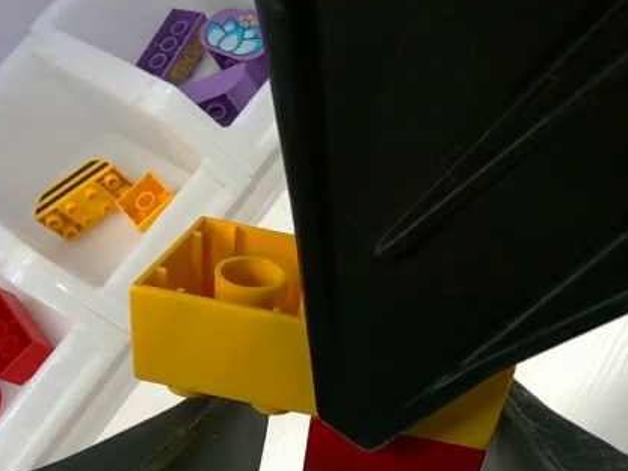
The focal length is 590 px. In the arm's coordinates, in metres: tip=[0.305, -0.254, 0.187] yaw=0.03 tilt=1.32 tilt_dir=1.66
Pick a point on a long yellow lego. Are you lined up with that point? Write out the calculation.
Long yellow lego: pixel (218, 307)
Going straight down, the gripper lands at: (366, 375)
Error right in the image ≈ -0.007 m
Error up in the image ≈ -0.008 m, ignoring height (the point only appears above the landing spot because of the viewpoint)
Image right, in the arm's axes = (cos(yaw), sin(yaw)) = (cos(0.03), sin(0.03)) = (1.000, 0.030)
Image up, in the arm's axes = (-sin(yaw), cos(yaw)) = (-0.030, 1.000)
Move = error right × image right + error up × image up = -0.007 × (1.000, 0.030) + (-0.008) × (-0.030, 1.000) = (-0.007, -0.008) m
Target = tip + move = (0.305, -0.254) + (-0.007, -0.008) = (0.298, -0.262) m
Distance to move = √((-0.007)² + (-0.008)²) = 0.011 m
Lined up (within 0.02 m)? 0.011 < 0.02, so yes
